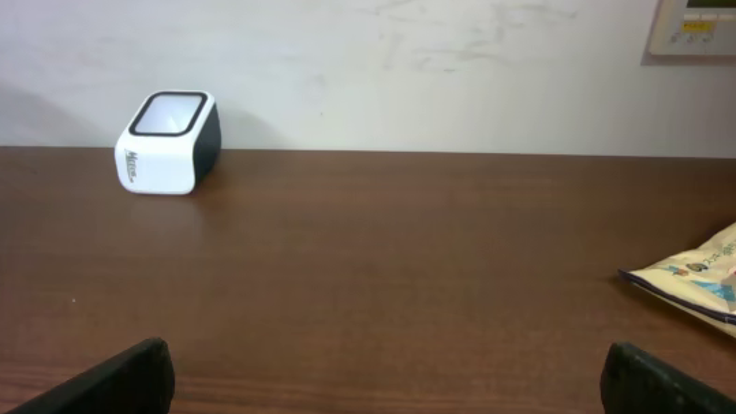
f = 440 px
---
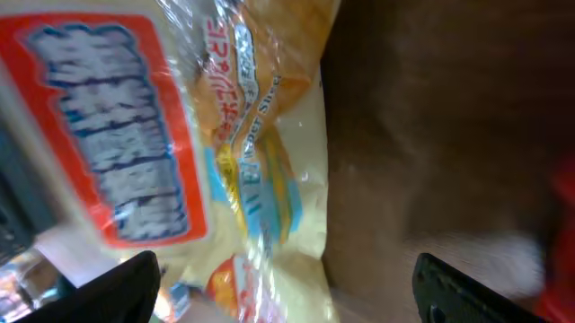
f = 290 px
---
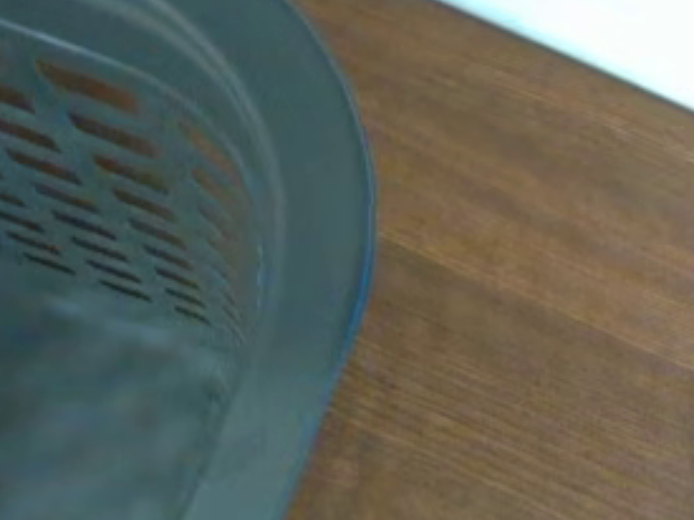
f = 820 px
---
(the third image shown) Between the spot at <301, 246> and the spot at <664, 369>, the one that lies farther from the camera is the spot at <664, 369>.
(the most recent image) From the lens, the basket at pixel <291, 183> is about 0.167 metres away.
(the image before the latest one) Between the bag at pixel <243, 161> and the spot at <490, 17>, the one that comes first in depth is the spot at <490, 17>.
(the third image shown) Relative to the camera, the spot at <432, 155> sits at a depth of 0.470 metres.
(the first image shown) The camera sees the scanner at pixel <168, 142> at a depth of 0.500 metres.
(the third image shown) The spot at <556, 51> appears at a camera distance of 0.489 metres.
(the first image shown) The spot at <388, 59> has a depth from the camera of 0.575 metres.
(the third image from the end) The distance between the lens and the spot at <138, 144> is 0.501 metres.
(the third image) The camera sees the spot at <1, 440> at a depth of 0.406 metres.
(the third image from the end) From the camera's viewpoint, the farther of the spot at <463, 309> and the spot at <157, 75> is the spot at <157, 75>.
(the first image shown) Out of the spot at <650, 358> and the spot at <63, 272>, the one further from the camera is the spot at <63, 272>.
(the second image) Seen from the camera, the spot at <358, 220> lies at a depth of 0.119 metres.
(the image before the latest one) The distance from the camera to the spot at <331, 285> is 0.145 metres.
